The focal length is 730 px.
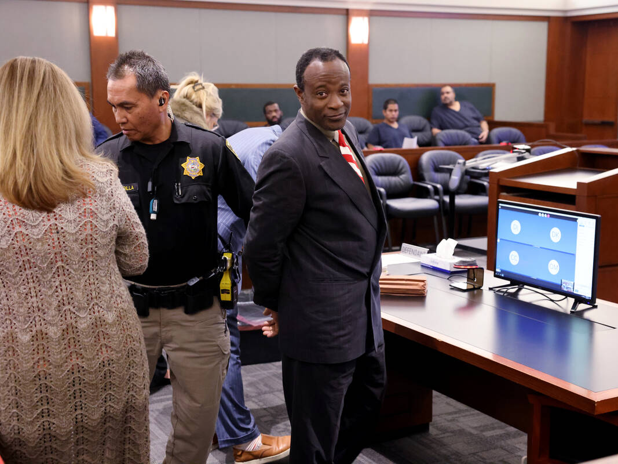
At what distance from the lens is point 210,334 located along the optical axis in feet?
7.05

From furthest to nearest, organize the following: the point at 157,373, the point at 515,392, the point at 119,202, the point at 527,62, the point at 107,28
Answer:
the point at 527,62 → the point at 107,28 → the point at 157,373 → the point at 515,392 → the point at 119,202

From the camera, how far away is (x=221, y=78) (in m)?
9.49

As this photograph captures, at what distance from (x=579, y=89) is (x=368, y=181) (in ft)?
35.8

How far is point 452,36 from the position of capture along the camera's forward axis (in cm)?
1089

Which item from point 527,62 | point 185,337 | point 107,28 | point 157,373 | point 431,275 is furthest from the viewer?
point 527,62

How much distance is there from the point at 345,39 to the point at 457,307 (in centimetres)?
816

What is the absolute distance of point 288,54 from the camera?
9.82 m

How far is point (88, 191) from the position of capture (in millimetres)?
1568

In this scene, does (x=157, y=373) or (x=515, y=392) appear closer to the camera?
(x=515, y=392)

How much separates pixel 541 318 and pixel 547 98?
10342 mm

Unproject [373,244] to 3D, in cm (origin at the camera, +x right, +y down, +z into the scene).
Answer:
(19, 4, 209)

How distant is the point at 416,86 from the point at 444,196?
4027mm

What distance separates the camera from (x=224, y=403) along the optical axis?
2.77 metres

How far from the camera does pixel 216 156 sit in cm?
221

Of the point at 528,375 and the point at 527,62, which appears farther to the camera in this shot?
the point at 527,62

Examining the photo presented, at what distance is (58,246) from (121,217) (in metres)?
0.16

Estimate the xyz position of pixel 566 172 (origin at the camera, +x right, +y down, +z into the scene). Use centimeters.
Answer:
(125, -29, 352)

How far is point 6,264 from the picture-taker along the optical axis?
58.8 inches

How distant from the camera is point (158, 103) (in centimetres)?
211

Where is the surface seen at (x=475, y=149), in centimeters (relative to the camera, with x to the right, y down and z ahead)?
(169, -84, 739)

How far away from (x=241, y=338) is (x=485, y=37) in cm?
859

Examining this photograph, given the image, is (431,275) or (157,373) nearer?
(431,275)
